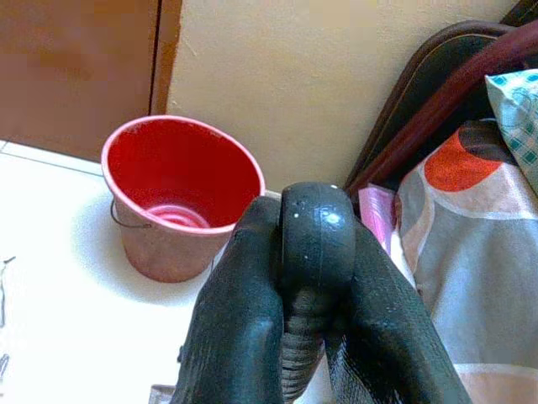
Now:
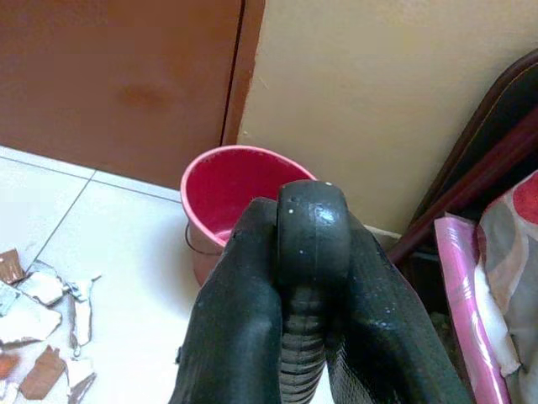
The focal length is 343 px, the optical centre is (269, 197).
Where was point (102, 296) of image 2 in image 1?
[17, 279]
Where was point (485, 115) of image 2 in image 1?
[403, 90]
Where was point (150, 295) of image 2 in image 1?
[74, 274]
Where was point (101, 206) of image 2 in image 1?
[12, 181]
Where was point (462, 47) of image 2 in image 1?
[383, 23]
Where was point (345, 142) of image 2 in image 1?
[277, 114]
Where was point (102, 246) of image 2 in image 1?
[15, 225]
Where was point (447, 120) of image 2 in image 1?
[371, 95]
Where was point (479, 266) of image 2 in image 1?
[395, 231]
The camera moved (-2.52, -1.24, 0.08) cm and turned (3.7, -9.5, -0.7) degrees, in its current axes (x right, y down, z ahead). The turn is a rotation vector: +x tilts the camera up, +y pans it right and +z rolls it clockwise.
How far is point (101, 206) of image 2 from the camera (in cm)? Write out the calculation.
In image 1: (12, 181)
Lens distortion: small
With the camera's turn undone = (12, 181) rotated by (-3.7, 9.5, 0.7) degrees = (92, 201)
Shift in x = 92 - 101 = -9 px, too small to triangulate
Depth by eye ~ 91.9 cm
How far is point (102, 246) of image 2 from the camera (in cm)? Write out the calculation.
In image 1: (15, 225)
Lens distortion: small
With the camera's turn undone = (15, 225) rotated by (-3.7, 9.5, 0.7) degrees = (92, 241)
Shift in x = 92 - 102 = -10 px
Pixels from centre = 92 - 269 = -177 px
Depth = (focal length * move right - pixels from centre * move ahead) / shift = (343 * (-2.52) - (-177) * 0.08) / (-10) = (-864.36 - (-14.16)) / (-10) = -850.2 / (-10) = 85.0 cm
